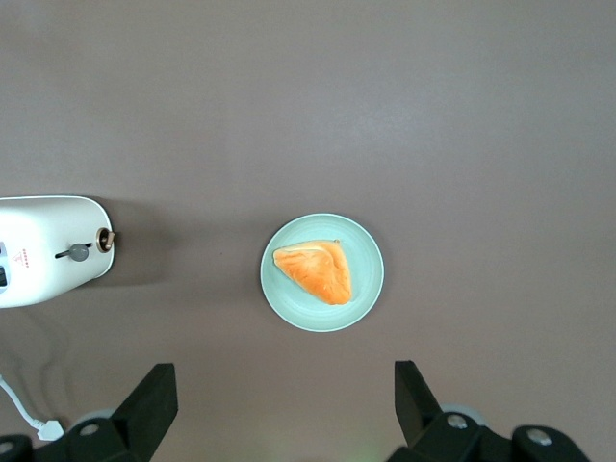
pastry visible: YES
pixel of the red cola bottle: No red cola bottle in this image
